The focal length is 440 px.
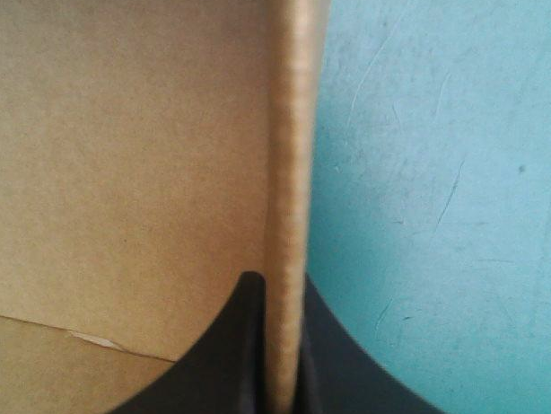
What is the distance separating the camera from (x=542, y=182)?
0.842 feet

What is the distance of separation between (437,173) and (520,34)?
0.315 feet

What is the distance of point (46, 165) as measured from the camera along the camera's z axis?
0.189 meters

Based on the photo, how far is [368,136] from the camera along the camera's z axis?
0.891ft

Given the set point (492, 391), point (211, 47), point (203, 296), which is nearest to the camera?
point (211, 47)

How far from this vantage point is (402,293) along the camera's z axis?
0.868 ft

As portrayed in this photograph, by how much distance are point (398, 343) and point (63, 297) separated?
0.184 meters

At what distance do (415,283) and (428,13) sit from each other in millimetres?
164

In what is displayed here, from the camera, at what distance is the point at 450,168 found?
26.4 centimetres

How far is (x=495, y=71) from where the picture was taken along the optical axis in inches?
10.37

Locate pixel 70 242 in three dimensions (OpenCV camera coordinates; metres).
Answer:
(-0.093, 0.016, 0.202)

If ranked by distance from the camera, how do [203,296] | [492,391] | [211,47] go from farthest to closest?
[492,391] > [203,296] > [211,47]

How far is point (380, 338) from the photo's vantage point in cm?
26.6

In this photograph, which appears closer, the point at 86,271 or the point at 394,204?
the point at 86,271

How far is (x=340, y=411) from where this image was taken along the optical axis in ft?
0.208

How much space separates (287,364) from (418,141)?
0.205 metres

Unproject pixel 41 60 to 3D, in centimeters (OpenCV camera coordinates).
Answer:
(-9.2, -5.8, 17.3)

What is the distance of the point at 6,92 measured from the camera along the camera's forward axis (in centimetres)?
17.9

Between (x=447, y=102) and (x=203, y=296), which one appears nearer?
(x=203, y=296)

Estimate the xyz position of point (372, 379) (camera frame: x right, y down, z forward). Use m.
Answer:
(0.016, 0.028, 0.074)

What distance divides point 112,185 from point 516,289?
0.732 ft

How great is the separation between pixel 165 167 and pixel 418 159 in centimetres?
15.6

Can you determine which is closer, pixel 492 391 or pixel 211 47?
pixel 211 47
